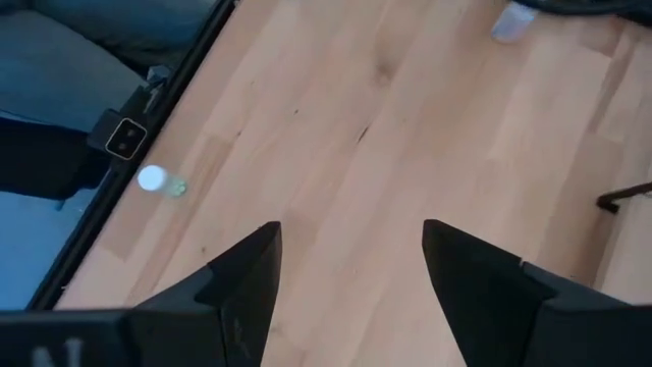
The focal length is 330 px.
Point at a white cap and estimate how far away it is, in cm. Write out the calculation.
Pixel: (153, 176)
Endpoints: (139, 171), (164, 184)
Size in pixels = sqrt((164 - 139)^2 + (184 - 171)^2) = 28 px
Actual size ≈ 2.9 cm
Distance = focal length * actual size / size in pixels = 330 * 2.9 / 28 = 34.2 cm
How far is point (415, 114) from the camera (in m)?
0.41
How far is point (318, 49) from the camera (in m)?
0.44
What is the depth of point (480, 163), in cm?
39.7
